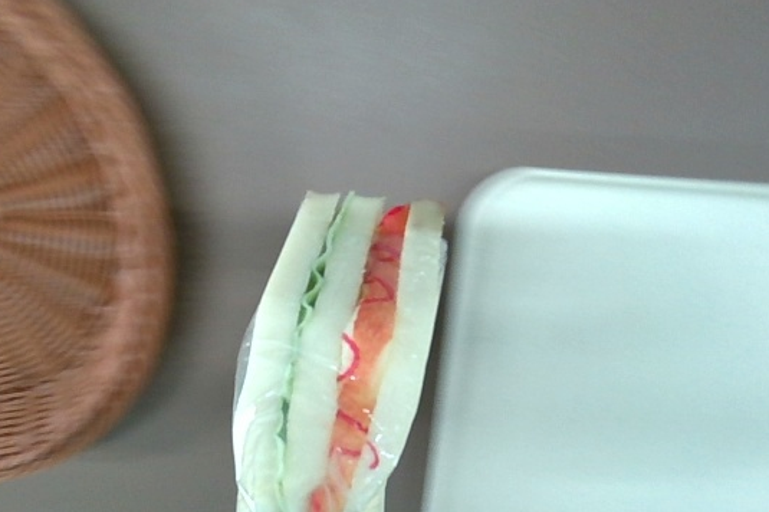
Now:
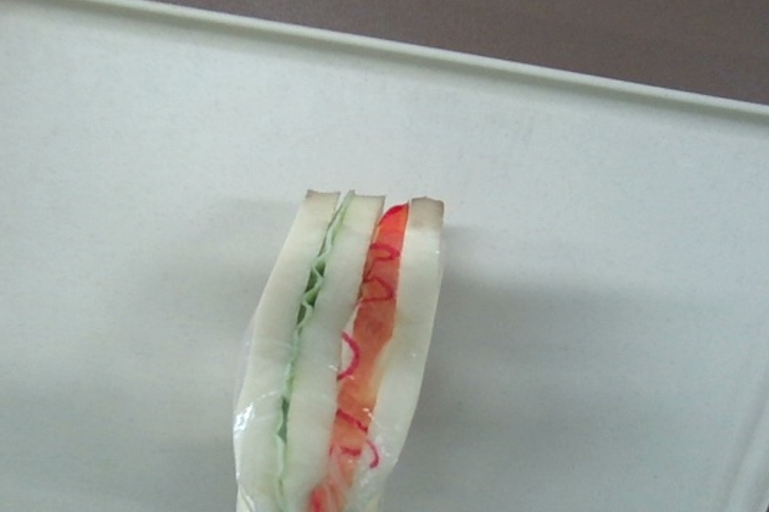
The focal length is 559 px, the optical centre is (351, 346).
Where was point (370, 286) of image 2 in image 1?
moved
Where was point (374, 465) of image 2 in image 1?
moved
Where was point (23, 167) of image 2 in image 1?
[521, 283]
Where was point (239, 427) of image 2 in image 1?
moved
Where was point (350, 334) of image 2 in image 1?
moved
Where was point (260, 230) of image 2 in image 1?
[682, 315]
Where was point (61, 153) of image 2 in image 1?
[549, 272]
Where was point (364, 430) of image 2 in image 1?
moved
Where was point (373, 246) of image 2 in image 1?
moved
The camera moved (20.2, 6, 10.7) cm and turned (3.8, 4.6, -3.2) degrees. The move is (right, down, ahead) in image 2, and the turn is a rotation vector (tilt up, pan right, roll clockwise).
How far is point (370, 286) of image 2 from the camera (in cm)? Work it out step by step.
Same point in image 1: it moved, so can't triangulate
Depth by eye ≈ 14.4 cm
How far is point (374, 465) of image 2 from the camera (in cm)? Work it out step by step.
Same point in image 1: it moved, so can't triangulate
Depth by eye ≈ 13.0 cm
